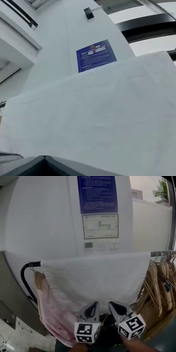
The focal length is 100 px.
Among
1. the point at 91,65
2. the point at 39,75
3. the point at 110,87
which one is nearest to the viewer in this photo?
the point at 110,87

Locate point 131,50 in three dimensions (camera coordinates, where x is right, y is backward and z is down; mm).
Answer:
(330, -760, -279)

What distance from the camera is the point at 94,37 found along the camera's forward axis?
37.45 inches

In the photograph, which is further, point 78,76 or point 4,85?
point 4,85

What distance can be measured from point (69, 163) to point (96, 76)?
18.0cm

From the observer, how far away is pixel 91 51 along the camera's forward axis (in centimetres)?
87.3

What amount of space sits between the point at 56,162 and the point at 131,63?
0.720 feet

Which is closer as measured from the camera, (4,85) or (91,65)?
(91,65)

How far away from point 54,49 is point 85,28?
0.41 meters

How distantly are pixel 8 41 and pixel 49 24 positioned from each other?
39.32 inches

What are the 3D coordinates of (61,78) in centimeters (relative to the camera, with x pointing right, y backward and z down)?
(-23.0, -85.8, -9.4)

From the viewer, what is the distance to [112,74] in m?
0.21

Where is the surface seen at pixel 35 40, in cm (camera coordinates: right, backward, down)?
(-66.1, -117.5, -68.6)

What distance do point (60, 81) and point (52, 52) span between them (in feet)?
3.31

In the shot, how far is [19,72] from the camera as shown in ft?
4.12

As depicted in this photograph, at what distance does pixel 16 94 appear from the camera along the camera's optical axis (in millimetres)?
1042

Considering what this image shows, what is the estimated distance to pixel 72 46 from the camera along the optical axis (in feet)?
3.31

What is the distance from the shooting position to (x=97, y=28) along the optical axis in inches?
39.65

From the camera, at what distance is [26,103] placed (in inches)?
10.02

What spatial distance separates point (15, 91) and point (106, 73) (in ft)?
4.32

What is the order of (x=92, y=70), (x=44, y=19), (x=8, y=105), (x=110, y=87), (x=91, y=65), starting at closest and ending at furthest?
1. (x=110, y=87)
2. (x=92, y=70)
3. (x=8, y=105)
4. (x=91, y=65)
5. (x=44, y=19)

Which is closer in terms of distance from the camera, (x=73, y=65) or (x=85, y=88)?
(x=85, y=88)

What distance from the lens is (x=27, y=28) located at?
42.19 inches
